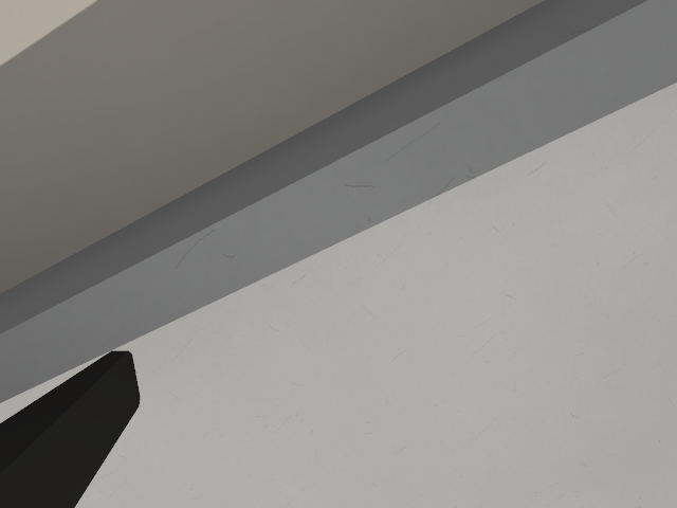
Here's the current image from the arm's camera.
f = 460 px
Is the tool tip closer to pixel (459, 383) or pixel (151, 343)? pixel (459, 383)
Along the tool's pointing axis, how far past the tip is pixel (154, 351)? about 1.5 cm
How should I move, left or right, to get my gripper in line with pixel (154, 351)? left
